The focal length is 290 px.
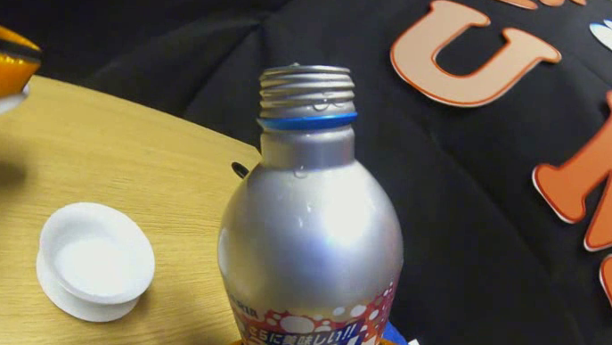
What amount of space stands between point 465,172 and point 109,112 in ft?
2.249

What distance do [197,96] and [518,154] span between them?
0.866 meters

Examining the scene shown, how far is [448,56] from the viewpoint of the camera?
1.548 feet

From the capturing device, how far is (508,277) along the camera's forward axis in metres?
0.337

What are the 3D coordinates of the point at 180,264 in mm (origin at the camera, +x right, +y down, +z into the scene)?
(-146, 114, 290)

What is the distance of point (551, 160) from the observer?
1.068 feet

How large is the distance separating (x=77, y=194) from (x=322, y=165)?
334 mm

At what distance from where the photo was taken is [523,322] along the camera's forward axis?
0.295 m

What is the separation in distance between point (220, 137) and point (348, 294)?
703mm

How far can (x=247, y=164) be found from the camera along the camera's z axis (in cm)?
67.2

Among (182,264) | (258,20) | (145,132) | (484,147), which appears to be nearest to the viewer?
(182,264)

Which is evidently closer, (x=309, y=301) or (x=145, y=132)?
(x=309, y=301)

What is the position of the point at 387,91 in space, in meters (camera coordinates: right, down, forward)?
(0.157, -0.188, 0.537)

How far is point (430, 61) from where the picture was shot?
0.490 metres

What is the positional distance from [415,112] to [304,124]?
18.67 inches

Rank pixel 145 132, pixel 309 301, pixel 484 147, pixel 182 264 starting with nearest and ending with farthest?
pixel 309 301 < pixel 182 264 < pixel 484 147 < pixel 145 132

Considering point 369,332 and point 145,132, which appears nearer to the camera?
point 369,332

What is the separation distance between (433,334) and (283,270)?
18.99 inches

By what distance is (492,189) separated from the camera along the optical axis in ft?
1.260

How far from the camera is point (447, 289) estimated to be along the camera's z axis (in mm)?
396

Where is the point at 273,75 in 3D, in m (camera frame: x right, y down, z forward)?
(-0.010, -0.033, 0.080)

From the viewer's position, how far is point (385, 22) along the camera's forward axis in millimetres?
574

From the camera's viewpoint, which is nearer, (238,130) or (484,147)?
(484,147)
